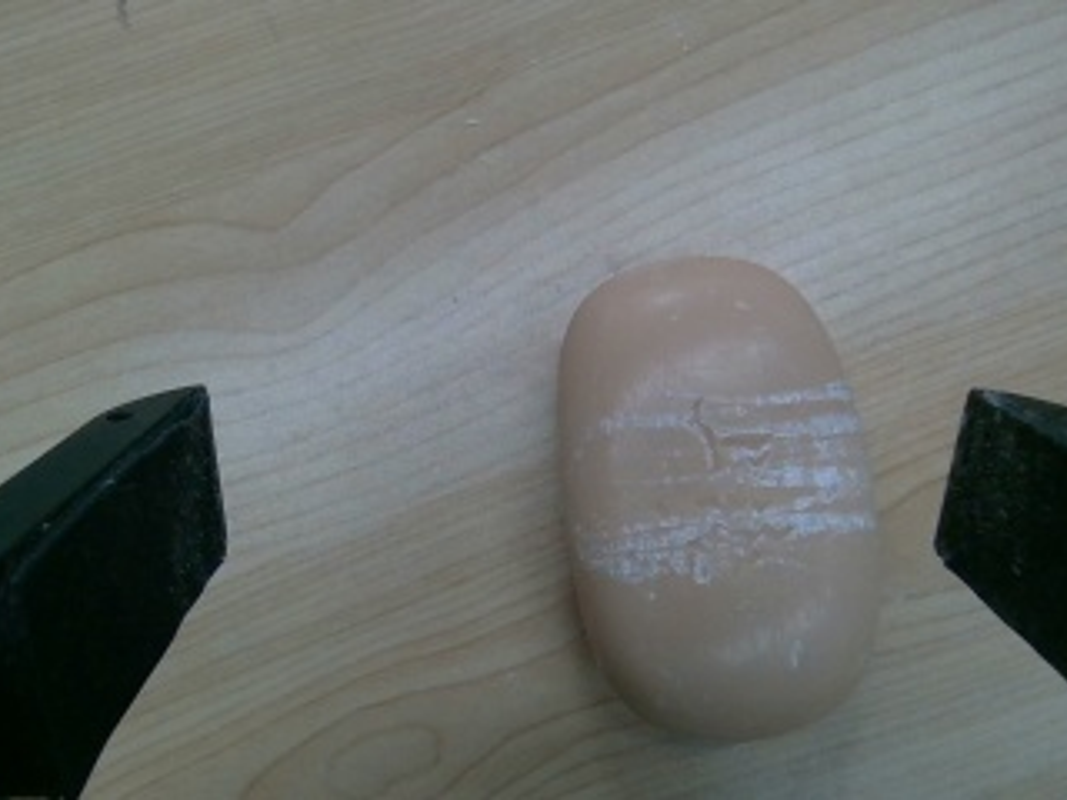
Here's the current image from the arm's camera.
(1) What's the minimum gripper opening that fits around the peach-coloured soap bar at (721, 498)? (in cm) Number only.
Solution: 5.5
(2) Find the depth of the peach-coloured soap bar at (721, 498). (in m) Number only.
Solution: 0.129
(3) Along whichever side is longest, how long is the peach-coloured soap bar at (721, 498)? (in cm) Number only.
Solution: 9.0
